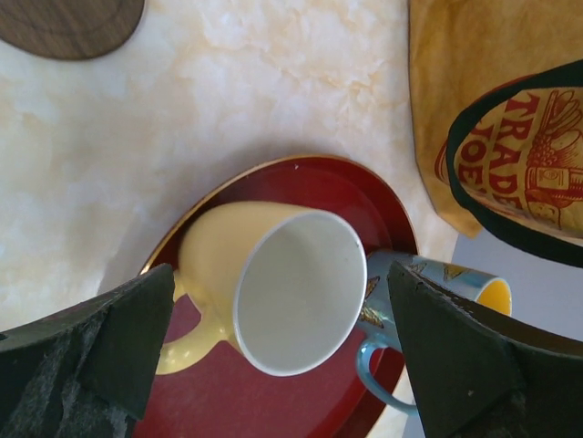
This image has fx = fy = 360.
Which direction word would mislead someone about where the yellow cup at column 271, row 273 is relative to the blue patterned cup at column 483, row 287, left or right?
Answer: right
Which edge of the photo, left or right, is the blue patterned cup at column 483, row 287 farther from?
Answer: left
